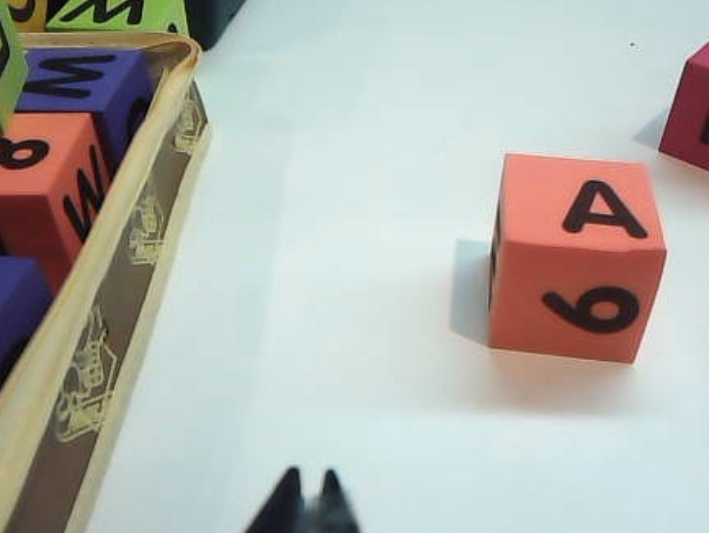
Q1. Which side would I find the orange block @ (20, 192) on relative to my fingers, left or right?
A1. left

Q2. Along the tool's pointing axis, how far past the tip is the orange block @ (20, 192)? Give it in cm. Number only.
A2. 15.6

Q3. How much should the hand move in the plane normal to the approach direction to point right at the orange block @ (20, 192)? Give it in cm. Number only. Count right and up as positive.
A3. [-11.4, -4.0]

